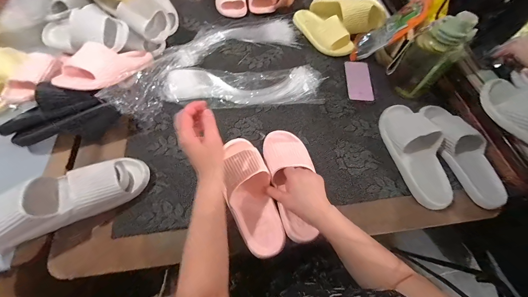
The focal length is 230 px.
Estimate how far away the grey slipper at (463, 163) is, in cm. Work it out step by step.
Edges: (433, 105), (502, 206)
Real span parallel to the image plane ≈ 29.2 cm
Apparent span = √((502 - 433)² + (206 - 105)²) = 122 px
Depth = focal length × real span / apparent span = 230 × 29.2 / 122 = 55.0 cm
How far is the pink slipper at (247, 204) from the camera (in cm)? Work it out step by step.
Edges: (236, 138), (267, 258)
Real span parallel to the image plane ≈ 26.4 cm
Apparent span = √((267 - 236)² + (258 - 138)²) = 124 px
Depth = focal length × real span / apparent span = 230 × 26.4 / 124 = 49.0 cm
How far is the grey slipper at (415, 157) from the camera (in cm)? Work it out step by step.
Edges: (394, 105), (448, 206)
Real span parallel to the image plane ≈ 27.5 cm
Apparent span = √((448 - 394)² + (206 - 105)²) = 115 px
Depth = focal length × real span / apparent span = 230 × 27.5 / 115 = 55.0 cm
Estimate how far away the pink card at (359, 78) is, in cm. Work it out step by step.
Edges: (356, 61), (361, 100)
Real span parallel to the image plane ≈ 11.7 cm
Apparent span = √((361 - 356)² + (100 - 61)²) = 39 px
Depth = focal length × real span / apparent span = 230 × 11.7 / 39 = 69.0 cm
